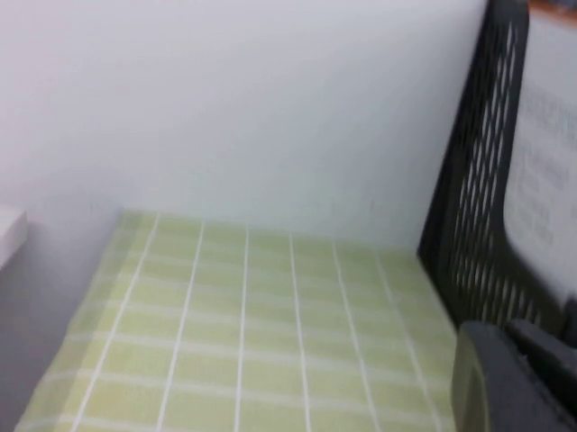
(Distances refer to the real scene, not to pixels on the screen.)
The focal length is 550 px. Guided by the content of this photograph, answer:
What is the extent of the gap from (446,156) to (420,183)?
42mm

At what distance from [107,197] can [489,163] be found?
1.306 ft

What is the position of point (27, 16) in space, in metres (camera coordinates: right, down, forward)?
(-0.248, -0.193, 0.520)

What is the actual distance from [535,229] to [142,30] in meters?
0.399

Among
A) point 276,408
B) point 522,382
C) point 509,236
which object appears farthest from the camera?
point 509,236

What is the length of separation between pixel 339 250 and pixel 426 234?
0.345 feet

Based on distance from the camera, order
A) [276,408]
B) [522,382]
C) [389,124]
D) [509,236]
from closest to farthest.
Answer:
[522,382] < [276,408] < [509,236] < [389,124]

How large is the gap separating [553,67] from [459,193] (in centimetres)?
18.1

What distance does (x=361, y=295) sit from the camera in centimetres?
55.4

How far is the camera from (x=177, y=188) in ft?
2.004

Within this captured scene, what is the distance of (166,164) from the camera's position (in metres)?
0.597

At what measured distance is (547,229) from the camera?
42.0 cm

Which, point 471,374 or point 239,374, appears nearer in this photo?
point 471,374

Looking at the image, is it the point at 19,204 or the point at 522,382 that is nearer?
the point at 522,382

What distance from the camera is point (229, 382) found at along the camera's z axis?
403mm

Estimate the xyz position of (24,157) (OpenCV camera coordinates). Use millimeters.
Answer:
(-278, -66, 579)

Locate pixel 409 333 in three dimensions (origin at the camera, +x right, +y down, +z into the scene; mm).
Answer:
(111, 104, 511)

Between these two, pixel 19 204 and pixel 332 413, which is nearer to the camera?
pixel 332 413

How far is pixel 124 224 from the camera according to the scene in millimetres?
586

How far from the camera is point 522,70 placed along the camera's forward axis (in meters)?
0.455

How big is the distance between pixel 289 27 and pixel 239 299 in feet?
0.882

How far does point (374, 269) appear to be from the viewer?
1.997 ft

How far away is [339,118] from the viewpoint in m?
0.584
